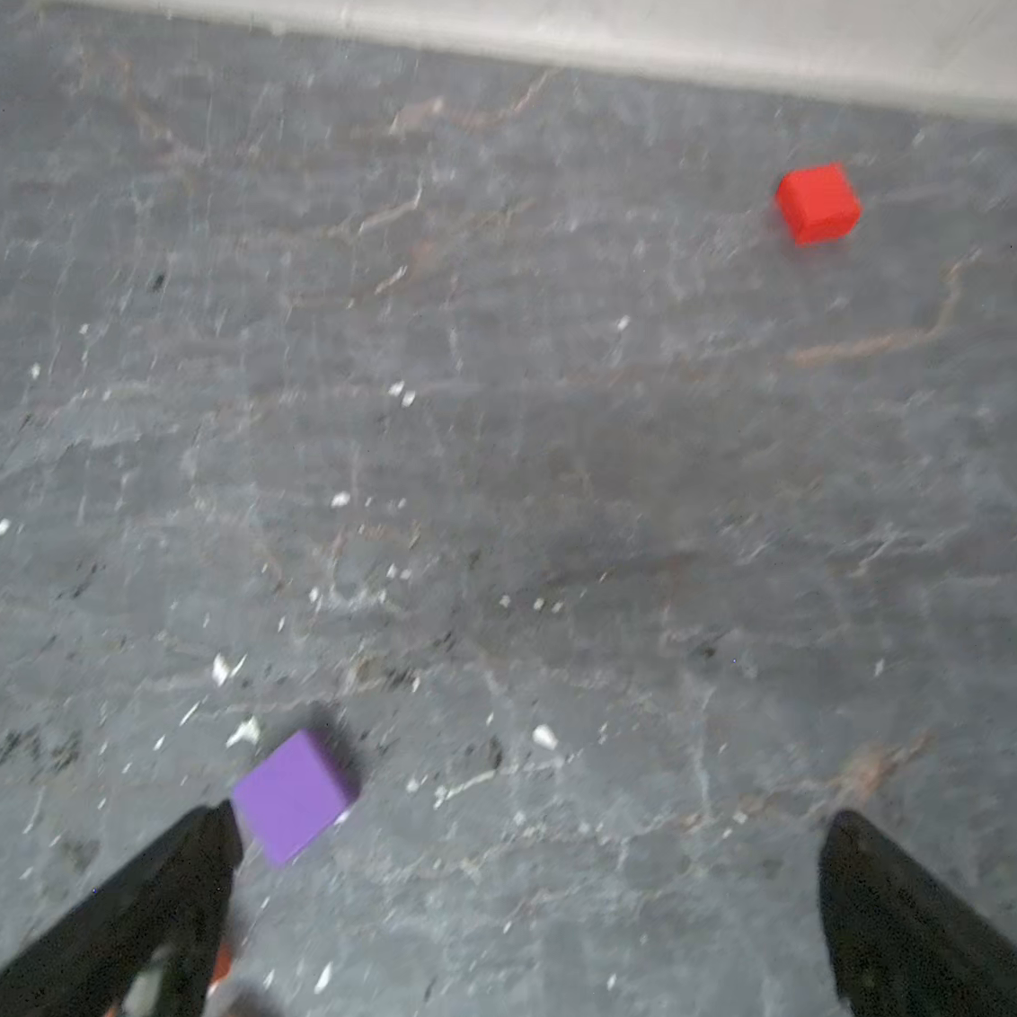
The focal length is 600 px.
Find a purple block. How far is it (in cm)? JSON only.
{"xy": [292, 795], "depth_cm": 20.4}
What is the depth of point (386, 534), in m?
0.251
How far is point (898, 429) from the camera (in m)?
0.274
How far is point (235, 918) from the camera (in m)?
0.205
